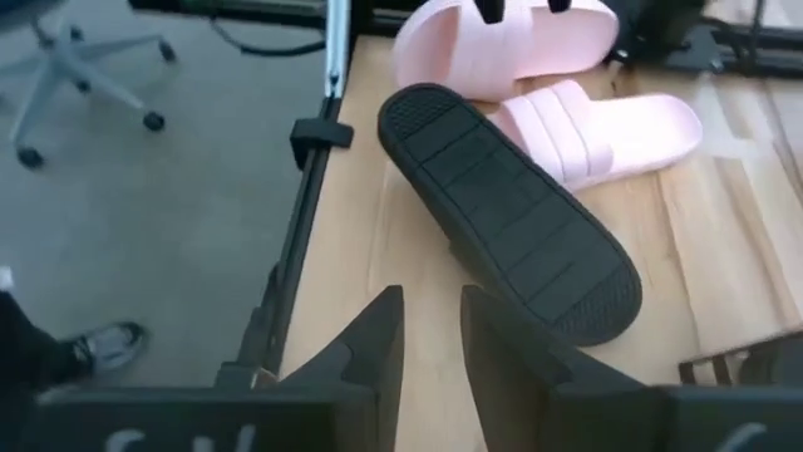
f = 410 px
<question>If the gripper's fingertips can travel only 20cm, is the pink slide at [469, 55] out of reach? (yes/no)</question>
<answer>yes</answer>
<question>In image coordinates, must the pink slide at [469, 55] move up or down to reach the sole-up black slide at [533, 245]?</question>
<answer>down</answer>
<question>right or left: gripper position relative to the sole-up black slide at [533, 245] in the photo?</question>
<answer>left</answer>
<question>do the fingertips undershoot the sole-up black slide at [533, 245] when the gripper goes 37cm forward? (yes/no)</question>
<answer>no</answer>
